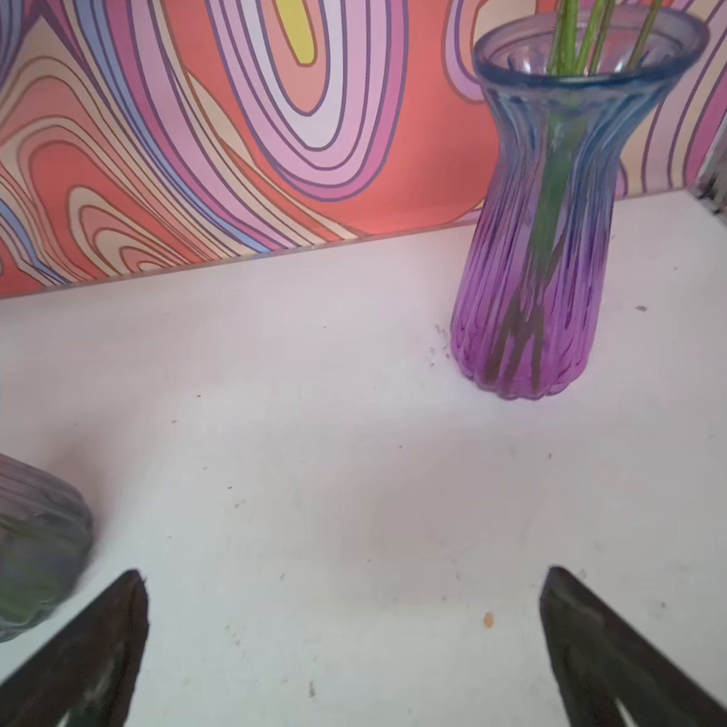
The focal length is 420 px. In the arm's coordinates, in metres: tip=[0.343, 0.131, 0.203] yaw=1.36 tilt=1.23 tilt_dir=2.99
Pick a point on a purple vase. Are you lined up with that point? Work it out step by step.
Purple vase: at (528, 299)
Going straight down, the gripper lands at: (395, 700)
Gap right in the image ≈ 0.117 m
Gap up in the image ≈ 0.189 m
Image right, in the arm's axes = (cos(yaw), sin(yaw)) = (cos(1.36), sin(1.36)) = (0.209, 0.978)
Image up, in the arm's axes = (-sin(yaw), cos(yaw)) = (-0.978, 0.209)
Move = gap right * image right + gap up * image up = 0.117 * (0.209, 0.978) + 0.189 * (-0.978, 0.209) = (-0.160, 0.154) m
Target = tip + move = (0.343, 0.131) + (-0.160, 0.154) = (0.183, 0.285) m
Distance to move = sqrt((-0.160)^2 + 0.154^2) = 0.222 m
Lined up (within 0.02 m)? 0.222 >= 0.02, so no
